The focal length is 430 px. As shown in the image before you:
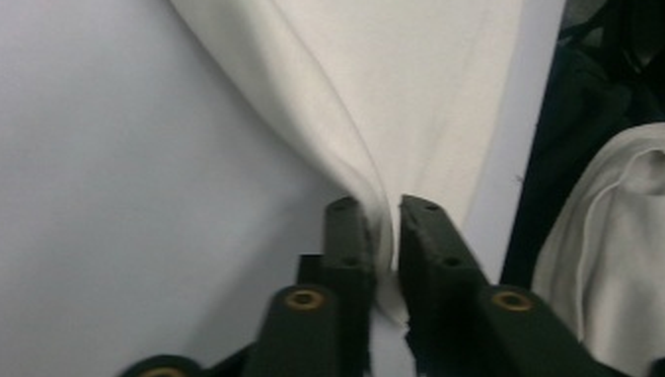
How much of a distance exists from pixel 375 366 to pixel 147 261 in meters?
0.064

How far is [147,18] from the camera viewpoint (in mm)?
129

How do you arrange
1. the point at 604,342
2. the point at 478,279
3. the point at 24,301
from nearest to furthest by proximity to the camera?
1. the point at 478,279
2. the point at 24,301
3. the point at 604,342

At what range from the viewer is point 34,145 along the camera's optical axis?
10.8cm

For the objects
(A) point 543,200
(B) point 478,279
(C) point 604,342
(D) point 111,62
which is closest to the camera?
(B) point 478,279

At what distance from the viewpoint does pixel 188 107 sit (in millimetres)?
123

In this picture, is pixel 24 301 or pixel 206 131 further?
pixel 206 131

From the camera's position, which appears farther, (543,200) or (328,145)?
(543,200)

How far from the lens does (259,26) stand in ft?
0.316

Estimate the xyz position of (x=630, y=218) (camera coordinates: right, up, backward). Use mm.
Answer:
(149, -15, -209)

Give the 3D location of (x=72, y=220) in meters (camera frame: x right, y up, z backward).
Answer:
(-0.063, -0.008, -0.104)

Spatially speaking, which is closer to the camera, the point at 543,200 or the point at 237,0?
the point at 237,0

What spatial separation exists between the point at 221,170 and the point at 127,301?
1.59 inches

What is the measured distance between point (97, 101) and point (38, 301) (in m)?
0.052

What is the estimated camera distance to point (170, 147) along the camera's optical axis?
0.385ft

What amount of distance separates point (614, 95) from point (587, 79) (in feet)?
0.068

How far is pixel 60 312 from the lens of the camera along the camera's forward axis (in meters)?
0.096

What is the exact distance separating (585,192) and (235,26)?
0.674ft

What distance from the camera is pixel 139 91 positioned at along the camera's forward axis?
0.395 ft

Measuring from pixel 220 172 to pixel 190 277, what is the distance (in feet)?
0.096

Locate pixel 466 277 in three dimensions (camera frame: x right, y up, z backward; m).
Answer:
(0.024, -0.016, -0.074)

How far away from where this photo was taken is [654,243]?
20.0cm

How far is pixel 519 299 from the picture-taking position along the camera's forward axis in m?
0.069
